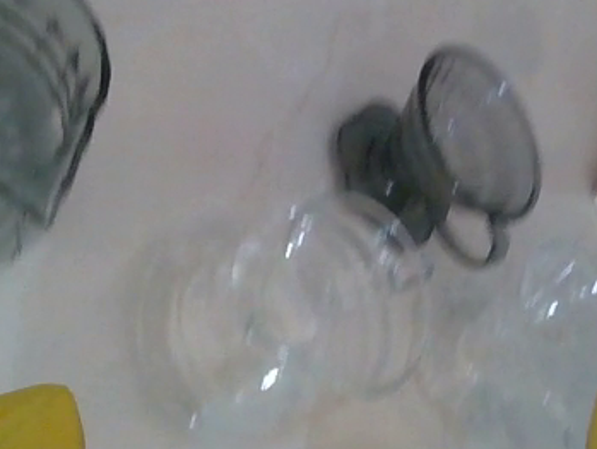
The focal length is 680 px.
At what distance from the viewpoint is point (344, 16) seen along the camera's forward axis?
45.4 cm

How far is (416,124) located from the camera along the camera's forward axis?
0.352m

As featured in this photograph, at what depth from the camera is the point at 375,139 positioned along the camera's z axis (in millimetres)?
415

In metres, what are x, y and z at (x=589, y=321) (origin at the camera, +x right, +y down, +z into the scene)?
(0.234, 0.077, 0.537)

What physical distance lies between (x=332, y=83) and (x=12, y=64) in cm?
21.4

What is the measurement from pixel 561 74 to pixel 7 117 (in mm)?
534

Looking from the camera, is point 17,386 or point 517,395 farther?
point 517,395

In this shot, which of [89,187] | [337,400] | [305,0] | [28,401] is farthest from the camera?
[305,0]

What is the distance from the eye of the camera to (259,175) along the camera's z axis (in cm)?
37.0

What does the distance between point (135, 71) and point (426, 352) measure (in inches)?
9.23

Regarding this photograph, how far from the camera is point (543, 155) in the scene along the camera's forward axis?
56.9 cm

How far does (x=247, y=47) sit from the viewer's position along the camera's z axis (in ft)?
1.281

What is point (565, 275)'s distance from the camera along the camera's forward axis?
0.536m

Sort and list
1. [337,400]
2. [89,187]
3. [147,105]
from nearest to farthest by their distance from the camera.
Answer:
[89,187] < [147,105] < [337,400]

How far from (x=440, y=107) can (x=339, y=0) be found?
122mm

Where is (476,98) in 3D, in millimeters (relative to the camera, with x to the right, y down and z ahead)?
(109, -77, 404)

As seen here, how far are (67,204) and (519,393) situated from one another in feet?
1.055

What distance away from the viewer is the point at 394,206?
0.408 meters

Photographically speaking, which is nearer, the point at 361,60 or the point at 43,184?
the point at 43,184

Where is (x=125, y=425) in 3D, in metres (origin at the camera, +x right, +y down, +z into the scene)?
(-0.072, 0.083, 0.291)

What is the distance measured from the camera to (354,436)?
0.363 meters

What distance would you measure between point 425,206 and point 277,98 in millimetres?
109

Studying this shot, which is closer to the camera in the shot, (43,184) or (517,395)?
(43,184)
